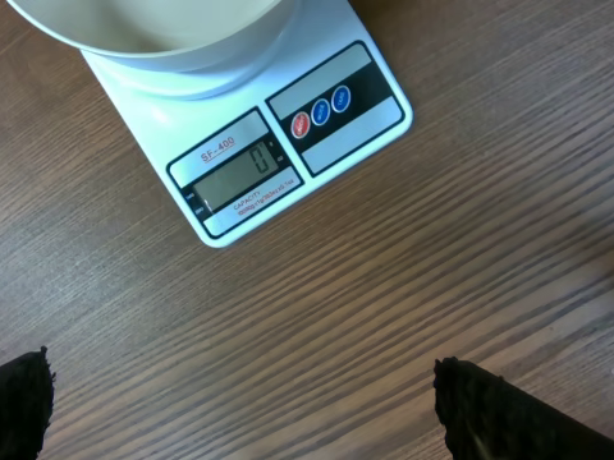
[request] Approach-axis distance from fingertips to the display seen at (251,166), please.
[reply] About 6.9 inches, forward only.
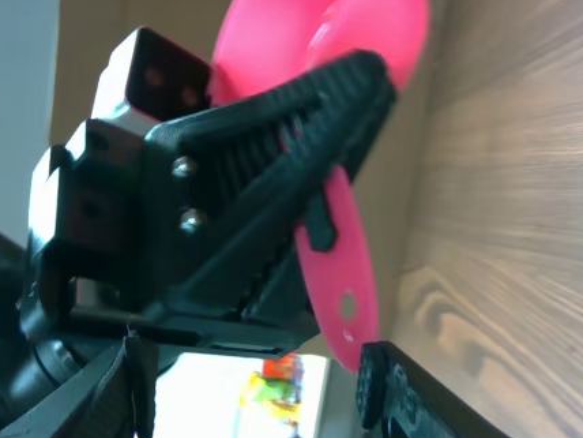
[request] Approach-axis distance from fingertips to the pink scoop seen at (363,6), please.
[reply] About 3.2 inches, forward only.
